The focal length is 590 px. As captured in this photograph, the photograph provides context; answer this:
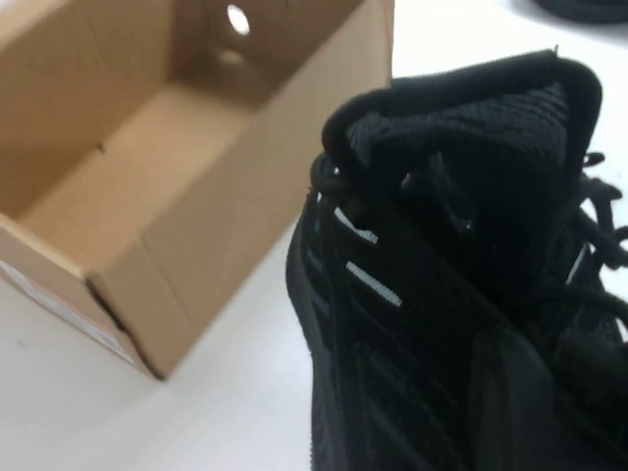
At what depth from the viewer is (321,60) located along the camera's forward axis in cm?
39.2

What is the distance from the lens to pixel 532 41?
1.878 feet

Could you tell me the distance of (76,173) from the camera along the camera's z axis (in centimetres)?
52.6

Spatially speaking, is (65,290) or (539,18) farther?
(539,18)

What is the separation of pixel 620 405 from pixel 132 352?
321 mm

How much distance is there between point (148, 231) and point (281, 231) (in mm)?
153

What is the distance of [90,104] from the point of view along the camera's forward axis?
0.511 m

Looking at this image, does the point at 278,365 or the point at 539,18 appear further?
the point at 539,18

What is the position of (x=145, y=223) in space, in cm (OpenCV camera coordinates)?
(-8.7, -1.4, 31.5)

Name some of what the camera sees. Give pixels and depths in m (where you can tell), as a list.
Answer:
- shoe (442,245)
- open box (216,216): 0.366 m

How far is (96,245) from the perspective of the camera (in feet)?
1.560

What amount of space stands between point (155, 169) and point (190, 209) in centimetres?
19.6

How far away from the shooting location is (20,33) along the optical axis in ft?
1.421

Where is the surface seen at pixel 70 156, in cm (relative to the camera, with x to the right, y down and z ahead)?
(-20.7, -8.0, 51.6)

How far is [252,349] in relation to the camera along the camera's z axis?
411 mm

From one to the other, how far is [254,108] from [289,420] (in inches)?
11.72

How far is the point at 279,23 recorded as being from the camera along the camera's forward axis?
530 millimetres

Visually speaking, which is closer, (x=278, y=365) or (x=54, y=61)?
(x=278, y=365)
